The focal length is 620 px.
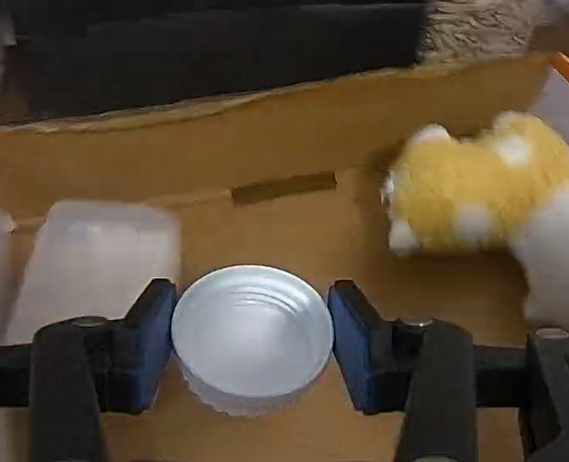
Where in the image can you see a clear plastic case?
(103, 260)

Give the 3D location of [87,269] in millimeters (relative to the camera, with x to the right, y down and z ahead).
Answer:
(-84, 18, 258)

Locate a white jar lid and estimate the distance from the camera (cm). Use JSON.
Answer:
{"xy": [252, 334], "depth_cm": 14.6}

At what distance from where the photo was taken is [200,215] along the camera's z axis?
325mm

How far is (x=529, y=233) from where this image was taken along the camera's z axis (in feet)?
0.909

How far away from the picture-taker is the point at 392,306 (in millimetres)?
297

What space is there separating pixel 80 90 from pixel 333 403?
0.795 feet

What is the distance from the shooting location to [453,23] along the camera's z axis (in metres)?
0.399

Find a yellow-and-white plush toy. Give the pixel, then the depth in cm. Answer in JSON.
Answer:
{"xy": [502, 201], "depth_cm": 28.4}

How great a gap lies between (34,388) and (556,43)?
490mm

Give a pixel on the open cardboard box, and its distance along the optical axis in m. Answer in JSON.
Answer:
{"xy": [128, 160], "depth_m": 0.298}

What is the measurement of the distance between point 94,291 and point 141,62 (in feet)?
0.548

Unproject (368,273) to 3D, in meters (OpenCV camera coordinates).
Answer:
(0.042, 0.022, 0.309)

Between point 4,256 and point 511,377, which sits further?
point 4,256

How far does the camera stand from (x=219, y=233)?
1.048 feet

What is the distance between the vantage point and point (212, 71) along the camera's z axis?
0.376 meters

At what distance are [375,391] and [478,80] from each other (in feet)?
0.832

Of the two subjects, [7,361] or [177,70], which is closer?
[7,361]

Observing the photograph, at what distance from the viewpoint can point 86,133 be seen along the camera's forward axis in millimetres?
279

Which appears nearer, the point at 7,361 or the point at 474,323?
the point at 7,361

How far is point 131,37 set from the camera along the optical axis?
347 millimetres
